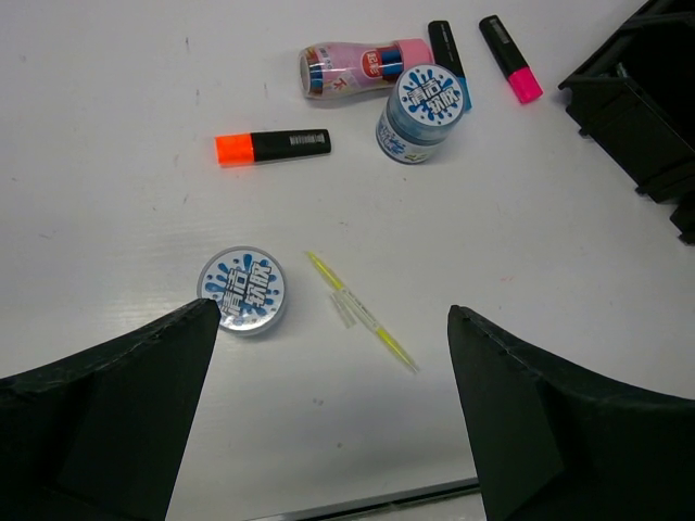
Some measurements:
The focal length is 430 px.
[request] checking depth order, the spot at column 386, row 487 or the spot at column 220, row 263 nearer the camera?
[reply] It's the spot at column 220, row 263.
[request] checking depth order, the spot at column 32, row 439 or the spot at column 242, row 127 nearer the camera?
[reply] It's the spot at column 32, row 439.
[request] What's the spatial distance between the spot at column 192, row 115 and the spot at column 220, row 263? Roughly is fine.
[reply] About 17 centimeters, straight-line.
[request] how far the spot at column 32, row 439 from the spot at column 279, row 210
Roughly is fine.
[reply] roughly 34 centimeters
